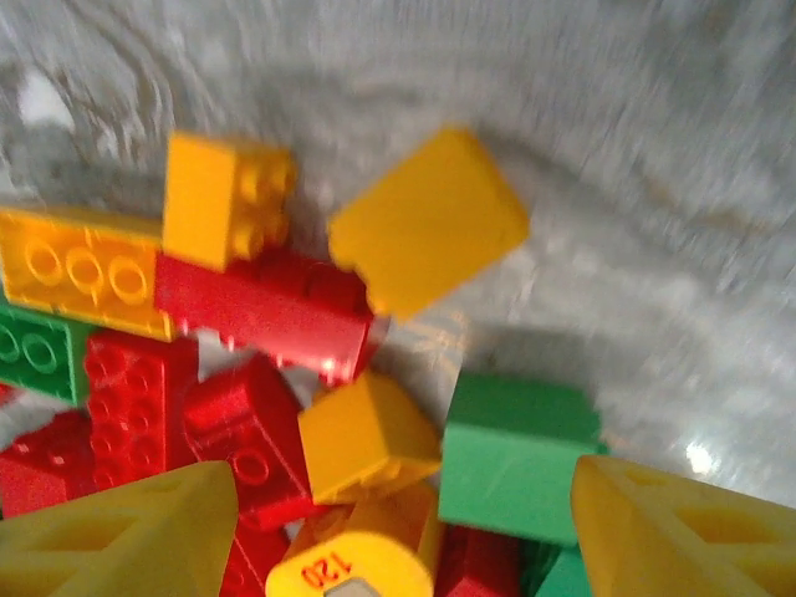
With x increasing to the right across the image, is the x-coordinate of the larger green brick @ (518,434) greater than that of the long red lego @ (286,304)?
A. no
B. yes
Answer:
B. yes
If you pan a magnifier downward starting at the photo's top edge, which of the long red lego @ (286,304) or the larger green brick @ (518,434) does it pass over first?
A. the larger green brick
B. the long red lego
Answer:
B. the long red lego
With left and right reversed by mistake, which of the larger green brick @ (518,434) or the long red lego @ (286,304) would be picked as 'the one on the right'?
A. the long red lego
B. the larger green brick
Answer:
A. the long red lego
